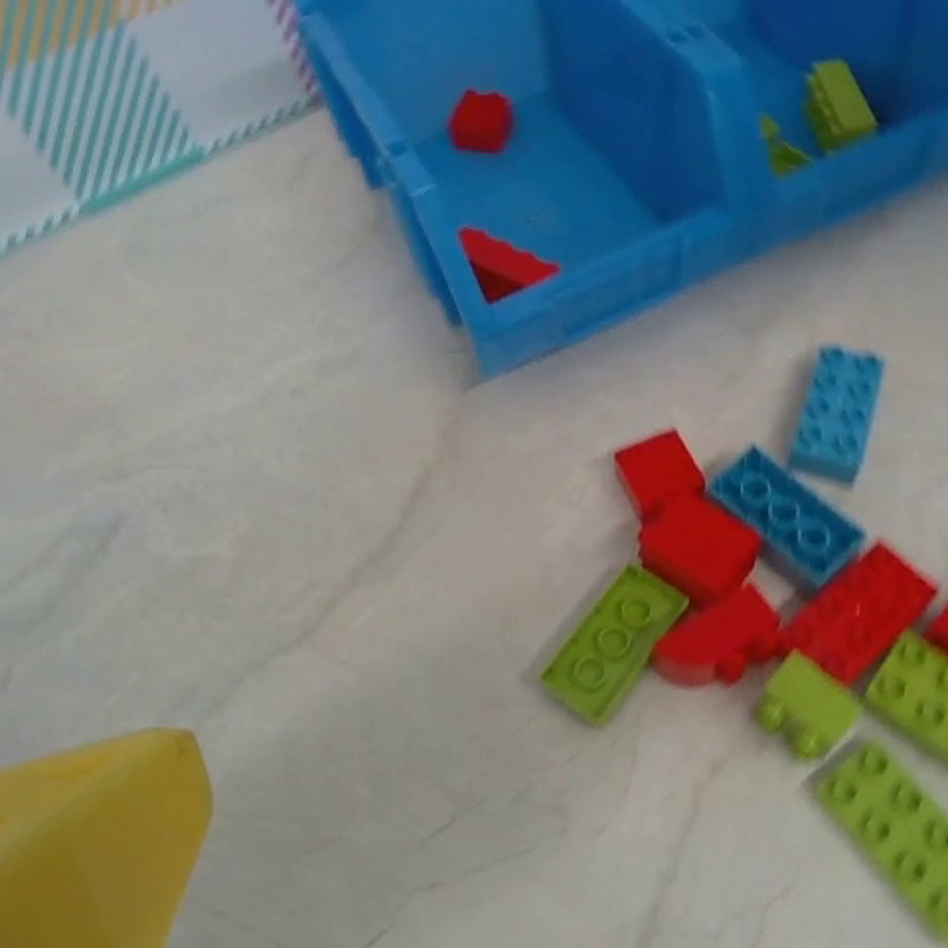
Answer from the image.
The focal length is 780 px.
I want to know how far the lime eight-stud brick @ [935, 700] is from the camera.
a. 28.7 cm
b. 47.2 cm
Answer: a.
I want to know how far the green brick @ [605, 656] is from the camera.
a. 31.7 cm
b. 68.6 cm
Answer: a.
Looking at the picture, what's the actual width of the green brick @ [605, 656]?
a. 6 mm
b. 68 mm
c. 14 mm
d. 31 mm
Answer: d.
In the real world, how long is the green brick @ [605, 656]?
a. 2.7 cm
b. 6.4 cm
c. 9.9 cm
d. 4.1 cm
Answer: b.
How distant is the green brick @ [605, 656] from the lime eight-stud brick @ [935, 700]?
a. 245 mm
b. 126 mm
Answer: b.
